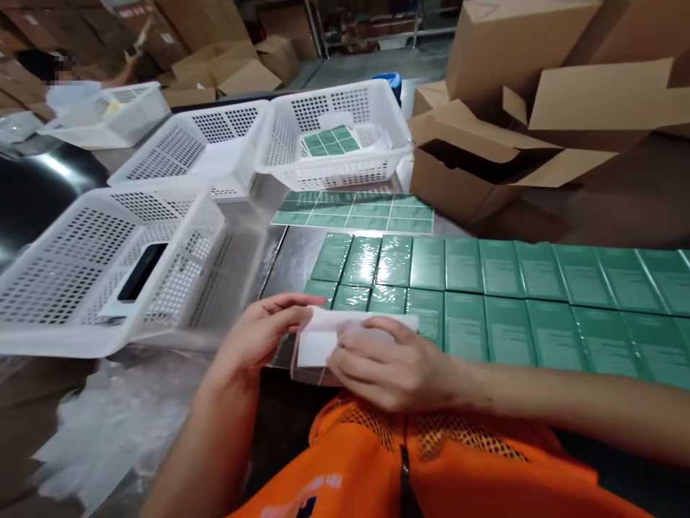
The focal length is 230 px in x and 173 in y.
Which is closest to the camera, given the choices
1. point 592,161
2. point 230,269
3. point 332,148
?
point 592,161

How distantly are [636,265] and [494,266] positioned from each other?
18.9 centimetres

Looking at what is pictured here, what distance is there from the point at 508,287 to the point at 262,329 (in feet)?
1.069

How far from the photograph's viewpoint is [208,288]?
46.9 centimetres

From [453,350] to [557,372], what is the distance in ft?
0.345

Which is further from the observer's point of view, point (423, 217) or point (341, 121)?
point (341, 121)

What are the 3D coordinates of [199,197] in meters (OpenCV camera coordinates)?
(-0.266, -0.148, 0.413)

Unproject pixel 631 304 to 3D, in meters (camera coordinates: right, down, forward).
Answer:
(0.368, 0.077, 0.288)

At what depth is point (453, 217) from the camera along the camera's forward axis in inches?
16.68

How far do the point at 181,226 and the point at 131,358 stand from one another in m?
0.700

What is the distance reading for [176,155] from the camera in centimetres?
64.3

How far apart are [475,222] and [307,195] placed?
1.192 feet

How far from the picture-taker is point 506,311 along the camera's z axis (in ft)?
0.987

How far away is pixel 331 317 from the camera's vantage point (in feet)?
0.855

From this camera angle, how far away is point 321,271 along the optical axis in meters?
0.378

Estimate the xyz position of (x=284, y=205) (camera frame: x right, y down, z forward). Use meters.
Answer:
(-0.141, -0.166, 0.529)

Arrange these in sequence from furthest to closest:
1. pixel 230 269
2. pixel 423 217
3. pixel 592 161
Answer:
pixel 230 269 > pixel 423 217 > pixel 592 161

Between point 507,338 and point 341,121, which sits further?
point 341,121

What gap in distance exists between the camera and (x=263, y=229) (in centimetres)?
60.7

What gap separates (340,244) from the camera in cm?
40.0

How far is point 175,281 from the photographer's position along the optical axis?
38.9 cm

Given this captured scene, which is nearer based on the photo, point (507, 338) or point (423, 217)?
point (507, 338)

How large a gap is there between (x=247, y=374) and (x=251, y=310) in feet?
0.265
